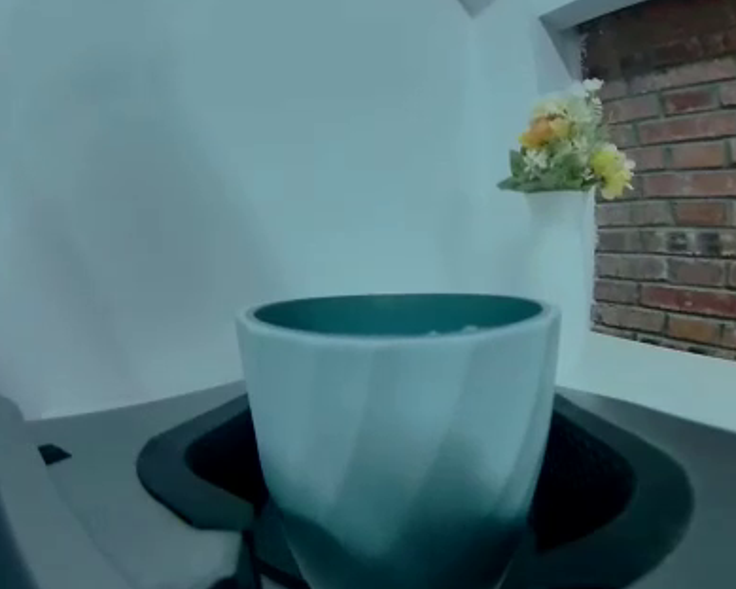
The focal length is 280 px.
Report the depth value at the flower vase at 560,167. [millimetres] Just the number.
234
Roughly how far is pixel 167,330 from the flower vase at 560,167 in the actual scene? [millimetres] Just the number.
525
How far is pixel 672,216 from pixel 366,42? [millimetres] Just the number.
689
Estimate the real-world distance between pixel 606,372 and pixel 458,95. [millimetres] Just the number.
578
Length of the straight line joining pixel 403,228 and pixel 394,178? [millimetres] Just the number.
90
If I'm looking through this camera, how far away is pixel 366,42? [millimetres] Just the number.
380
